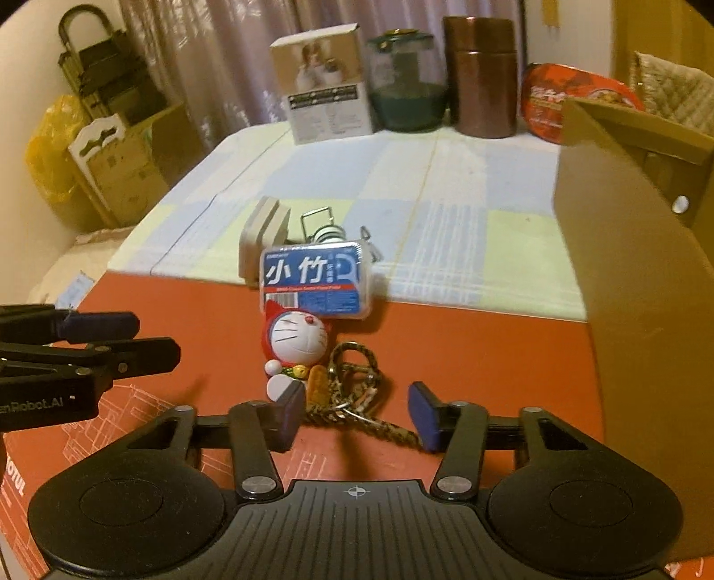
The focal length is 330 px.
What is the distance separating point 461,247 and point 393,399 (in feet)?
0.506

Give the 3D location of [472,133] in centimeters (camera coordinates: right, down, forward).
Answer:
(17.5, -26.5, 43.3)

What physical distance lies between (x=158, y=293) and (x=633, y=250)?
419 mm

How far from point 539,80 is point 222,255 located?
505mm

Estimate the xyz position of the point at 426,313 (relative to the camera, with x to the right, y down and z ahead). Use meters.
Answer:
(0.053, 0.003, 0.248)

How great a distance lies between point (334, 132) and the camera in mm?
484

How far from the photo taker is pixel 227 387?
235 millimetres

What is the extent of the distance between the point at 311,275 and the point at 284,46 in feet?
1.276

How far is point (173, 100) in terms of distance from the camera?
1365mm

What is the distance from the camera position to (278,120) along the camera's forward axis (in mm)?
1386

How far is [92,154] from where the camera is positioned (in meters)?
0.952

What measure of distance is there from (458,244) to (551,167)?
0.219 m

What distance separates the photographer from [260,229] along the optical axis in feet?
0.846

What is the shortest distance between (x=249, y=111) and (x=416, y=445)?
1696 millimetres

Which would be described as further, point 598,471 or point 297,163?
point 297,163

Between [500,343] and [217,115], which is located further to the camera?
[217,115]

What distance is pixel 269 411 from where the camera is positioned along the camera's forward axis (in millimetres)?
101

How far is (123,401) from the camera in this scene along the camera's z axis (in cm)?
23.9

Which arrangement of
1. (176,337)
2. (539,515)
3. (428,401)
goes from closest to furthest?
(539,515) < (428,401) < (176,337)

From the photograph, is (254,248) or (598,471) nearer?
(598,471)

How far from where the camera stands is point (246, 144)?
55.8cm

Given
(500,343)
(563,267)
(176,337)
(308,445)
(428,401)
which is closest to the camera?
(428,401)

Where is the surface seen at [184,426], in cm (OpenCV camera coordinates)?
(-4.5, 3.1, 7.7)
